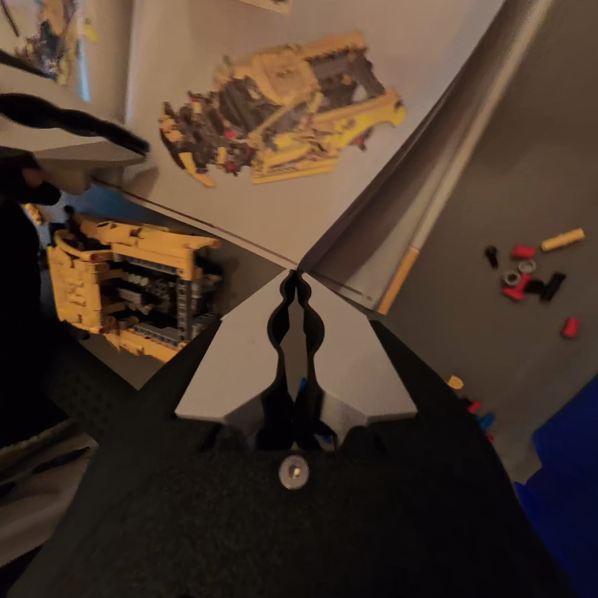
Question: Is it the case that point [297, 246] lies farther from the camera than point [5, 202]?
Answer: No.

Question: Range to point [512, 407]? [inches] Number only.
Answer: 6.4

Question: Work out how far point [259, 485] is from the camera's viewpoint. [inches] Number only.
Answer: 1.9

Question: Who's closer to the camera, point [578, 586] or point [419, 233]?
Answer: point [578, 586]

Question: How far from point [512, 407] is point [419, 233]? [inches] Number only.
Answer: 5.0

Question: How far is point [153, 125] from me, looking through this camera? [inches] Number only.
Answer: 8.0

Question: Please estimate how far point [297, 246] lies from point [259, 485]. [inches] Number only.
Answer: 6.6

